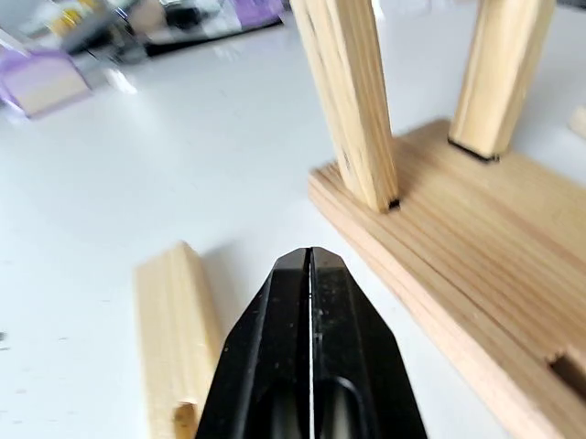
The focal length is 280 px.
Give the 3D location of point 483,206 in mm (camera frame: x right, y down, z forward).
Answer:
(109, -19, 169)

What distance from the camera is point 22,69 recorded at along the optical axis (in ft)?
1.198

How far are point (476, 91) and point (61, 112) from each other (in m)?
0.516

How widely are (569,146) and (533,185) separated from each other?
0.345ft

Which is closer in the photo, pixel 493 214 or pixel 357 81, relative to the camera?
pixel 357 81

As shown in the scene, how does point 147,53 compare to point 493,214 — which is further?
point 147,53

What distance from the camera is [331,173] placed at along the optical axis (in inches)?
7.93

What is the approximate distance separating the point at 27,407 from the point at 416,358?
7.68 inches

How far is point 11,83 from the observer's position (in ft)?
1.191

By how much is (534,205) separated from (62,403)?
0.913 feet

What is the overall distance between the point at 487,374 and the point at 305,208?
14.6 cm

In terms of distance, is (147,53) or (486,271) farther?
(147,53)

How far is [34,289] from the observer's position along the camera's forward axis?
186 mm

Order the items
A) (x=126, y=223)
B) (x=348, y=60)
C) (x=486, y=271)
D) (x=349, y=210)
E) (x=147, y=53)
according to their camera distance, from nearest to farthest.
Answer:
(x=348, y=60)
(x=486, y=271)
(x=349, y=210)
(x=126, y=223)
(x=147, y=53)

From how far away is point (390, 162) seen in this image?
0.507 ft

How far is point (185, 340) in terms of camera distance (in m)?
0.136

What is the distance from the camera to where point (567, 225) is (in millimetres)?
155

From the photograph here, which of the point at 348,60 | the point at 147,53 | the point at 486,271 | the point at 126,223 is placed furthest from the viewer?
the point at 147,53

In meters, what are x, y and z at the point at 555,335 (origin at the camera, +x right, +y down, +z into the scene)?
(0.107, 0.042, 0.117)

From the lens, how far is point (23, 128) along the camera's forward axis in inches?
14.96

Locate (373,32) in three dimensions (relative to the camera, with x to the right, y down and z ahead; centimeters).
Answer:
(2.8, -8.3, 11.3)

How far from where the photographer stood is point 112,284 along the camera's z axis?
18.4cm

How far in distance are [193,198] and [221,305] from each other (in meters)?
0.110
